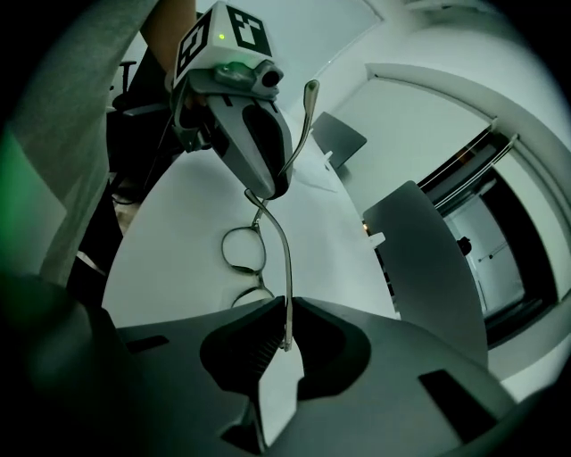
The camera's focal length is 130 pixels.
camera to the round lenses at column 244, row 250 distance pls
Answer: around 0.165 m
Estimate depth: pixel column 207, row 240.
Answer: around 0.141 m
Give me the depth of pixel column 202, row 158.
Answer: around 0.192 m
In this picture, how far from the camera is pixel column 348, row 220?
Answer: around 0.447 m
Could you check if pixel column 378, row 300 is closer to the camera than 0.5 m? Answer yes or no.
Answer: yes
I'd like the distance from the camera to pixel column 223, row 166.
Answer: around 0.214 m
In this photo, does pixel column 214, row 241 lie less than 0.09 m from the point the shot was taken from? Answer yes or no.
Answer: no
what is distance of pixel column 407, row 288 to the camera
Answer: around 0.323 m
